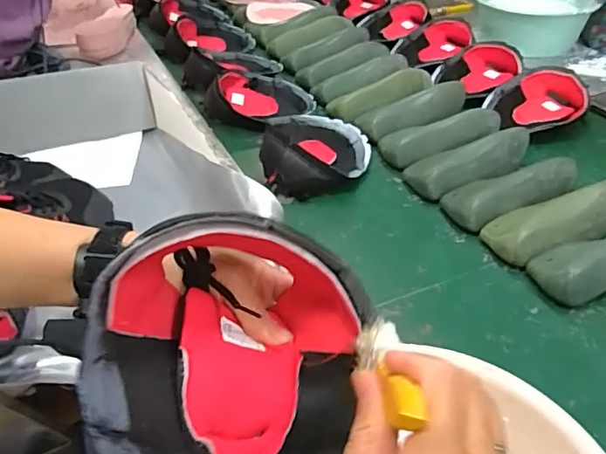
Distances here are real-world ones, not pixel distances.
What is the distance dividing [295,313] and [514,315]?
472mm

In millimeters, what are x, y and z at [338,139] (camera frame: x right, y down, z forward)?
(71, -176, 1057)

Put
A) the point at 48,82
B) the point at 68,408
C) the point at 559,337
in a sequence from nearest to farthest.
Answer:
1. the point at 68,408
2. the point at 559,337
3. the point at 48,82

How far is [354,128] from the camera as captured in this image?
1068mm

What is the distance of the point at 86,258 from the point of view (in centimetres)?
37.9

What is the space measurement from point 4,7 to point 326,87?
660 mm

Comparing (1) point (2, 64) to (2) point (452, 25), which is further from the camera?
(2) point (452, 25)

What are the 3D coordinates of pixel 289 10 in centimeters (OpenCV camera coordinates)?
(-4.0, -64.9, 157.9)

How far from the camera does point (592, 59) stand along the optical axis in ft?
4.512

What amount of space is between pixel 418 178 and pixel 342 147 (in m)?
0.177

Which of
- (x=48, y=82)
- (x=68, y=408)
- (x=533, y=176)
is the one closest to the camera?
(x=68, y=408)

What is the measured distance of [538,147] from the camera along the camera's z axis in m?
1.079

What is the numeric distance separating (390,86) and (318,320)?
891 millimetres

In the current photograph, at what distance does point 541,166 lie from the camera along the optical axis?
0.892 m

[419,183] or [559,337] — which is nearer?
[559,337]

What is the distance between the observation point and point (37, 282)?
0.387 meters

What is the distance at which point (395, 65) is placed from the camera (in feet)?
4.072

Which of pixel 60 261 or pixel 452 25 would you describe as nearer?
pixel 60 261

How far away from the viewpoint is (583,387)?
2.092ft

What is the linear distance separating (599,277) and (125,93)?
87.8cm

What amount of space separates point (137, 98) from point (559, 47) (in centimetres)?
108.5

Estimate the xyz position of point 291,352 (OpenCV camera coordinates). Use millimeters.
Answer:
(-8, 85, 359)

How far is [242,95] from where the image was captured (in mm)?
1161
